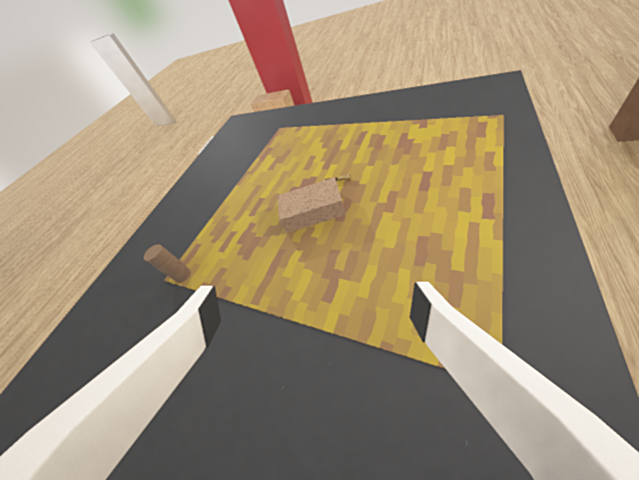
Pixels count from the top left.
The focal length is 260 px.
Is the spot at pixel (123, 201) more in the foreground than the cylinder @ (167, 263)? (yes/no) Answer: No
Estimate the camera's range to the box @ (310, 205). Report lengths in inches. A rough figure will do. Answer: 15 in
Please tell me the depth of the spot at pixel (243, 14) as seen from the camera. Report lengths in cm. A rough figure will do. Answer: 161 cm
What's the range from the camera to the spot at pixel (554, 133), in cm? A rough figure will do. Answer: 128 cm
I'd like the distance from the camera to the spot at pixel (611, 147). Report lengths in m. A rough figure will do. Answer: 1.15 m
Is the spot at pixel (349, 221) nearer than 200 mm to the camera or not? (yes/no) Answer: No
